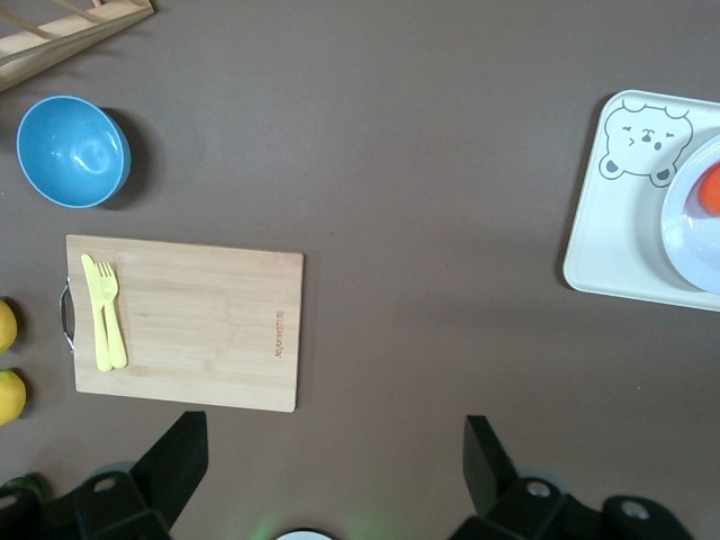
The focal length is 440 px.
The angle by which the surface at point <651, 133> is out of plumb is 90°.
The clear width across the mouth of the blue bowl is 4.9 inches.
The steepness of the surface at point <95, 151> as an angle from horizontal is 5°.
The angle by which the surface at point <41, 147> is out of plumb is 38°.
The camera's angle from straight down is 11°.
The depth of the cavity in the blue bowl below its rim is 1.6 inches.
